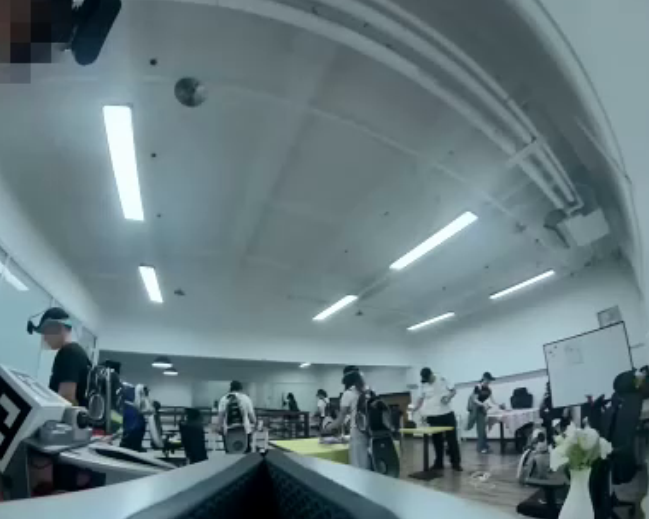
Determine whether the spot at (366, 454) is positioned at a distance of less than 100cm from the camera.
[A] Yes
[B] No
B
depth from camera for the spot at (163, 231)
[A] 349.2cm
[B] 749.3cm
A
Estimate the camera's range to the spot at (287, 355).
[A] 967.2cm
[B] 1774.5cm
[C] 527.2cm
C
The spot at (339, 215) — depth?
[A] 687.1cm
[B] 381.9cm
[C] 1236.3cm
B
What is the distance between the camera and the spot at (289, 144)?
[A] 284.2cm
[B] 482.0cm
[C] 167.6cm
A
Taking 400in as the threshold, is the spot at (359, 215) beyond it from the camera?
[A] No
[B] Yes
A
